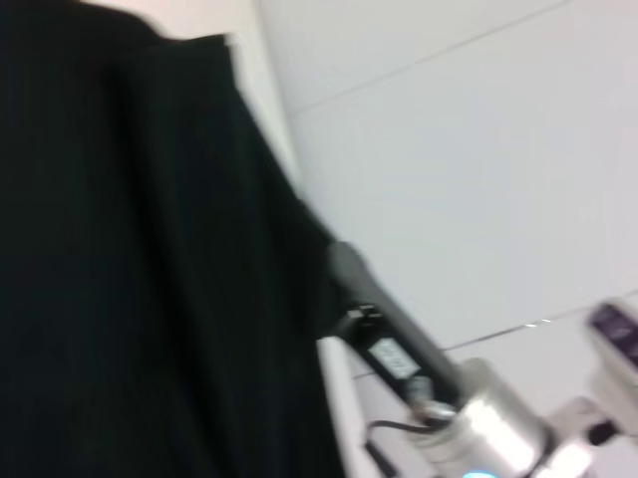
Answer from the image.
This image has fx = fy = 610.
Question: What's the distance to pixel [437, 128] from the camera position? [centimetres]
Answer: Around 73.5 centimetres.

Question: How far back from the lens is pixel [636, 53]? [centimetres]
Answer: Around 68.2 centimetres.

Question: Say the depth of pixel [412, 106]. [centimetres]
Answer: Around 75.0 centimetres.

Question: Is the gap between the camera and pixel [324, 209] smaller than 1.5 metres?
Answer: Yes.

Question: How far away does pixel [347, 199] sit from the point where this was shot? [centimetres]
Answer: Around 75.2 centimetres.

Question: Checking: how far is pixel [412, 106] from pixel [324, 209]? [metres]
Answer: Around 0.167 metres.

